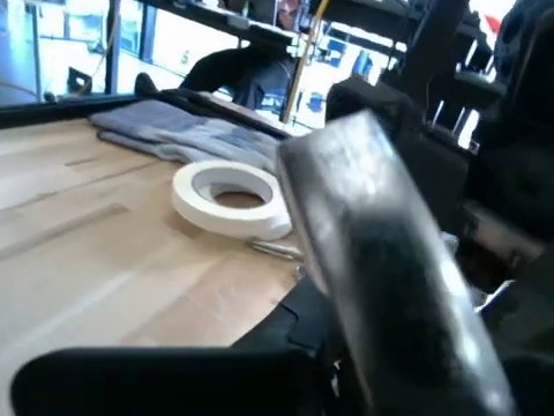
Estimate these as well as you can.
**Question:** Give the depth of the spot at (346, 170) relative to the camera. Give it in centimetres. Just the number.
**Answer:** 5.7

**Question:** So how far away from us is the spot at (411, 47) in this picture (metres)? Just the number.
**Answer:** 0.446

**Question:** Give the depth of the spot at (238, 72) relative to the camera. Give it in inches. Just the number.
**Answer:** 94.1

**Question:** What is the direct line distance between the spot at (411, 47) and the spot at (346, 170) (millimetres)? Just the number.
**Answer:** 460

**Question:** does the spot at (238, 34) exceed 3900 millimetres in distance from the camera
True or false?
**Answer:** False

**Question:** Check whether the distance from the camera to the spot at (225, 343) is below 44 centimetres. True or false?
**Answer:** True

